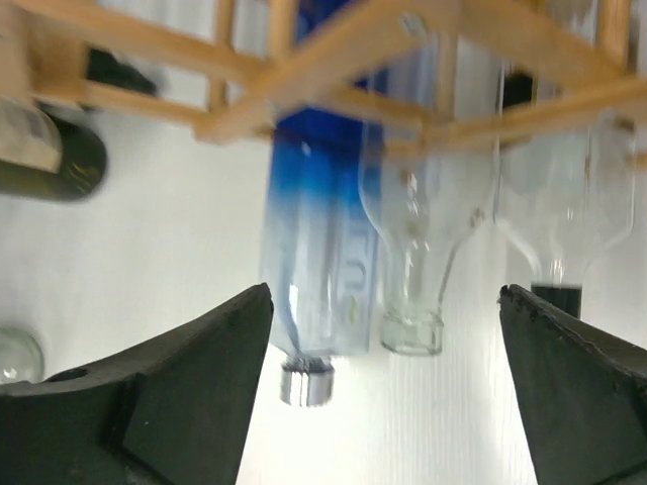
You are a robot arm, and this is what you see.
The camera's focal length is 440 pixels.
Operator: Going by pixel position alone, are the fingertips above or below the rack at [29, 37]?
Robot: The fingertips appear below the rack at [29, 37] in the image.
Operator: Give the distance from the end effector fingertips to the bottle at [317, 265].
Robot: It measures 16.0 centimeters.
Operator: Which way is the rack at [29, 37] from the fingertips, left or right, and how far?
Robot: Just about 13.4 centimeters left.
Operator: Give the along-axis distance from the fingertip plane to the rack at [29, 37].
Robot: Approx. 8.2 centimeters.
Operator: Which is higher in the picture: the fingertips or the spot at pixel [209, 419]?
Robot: In the picture, the fingertips appear higher than the spot at pixel [209, 419].
